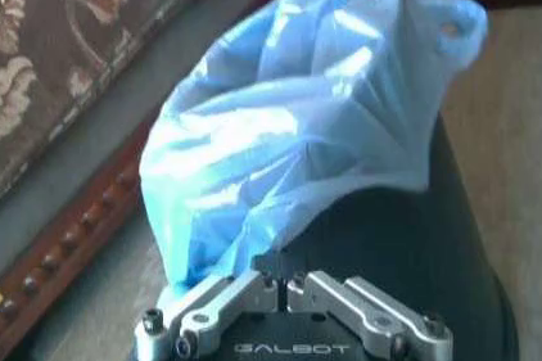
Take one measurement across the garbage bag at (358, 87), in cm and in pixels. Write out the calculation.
Actual span ≈ 25.9 cm
Endpoints: (142, 186), (485, 30)
Apparent span = √((485 − 142)² + (186 − 30)²) = 377 px
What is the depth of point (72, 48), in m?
0.64
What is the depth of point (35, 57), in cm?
61.3
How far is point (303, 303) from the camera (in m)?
0.16
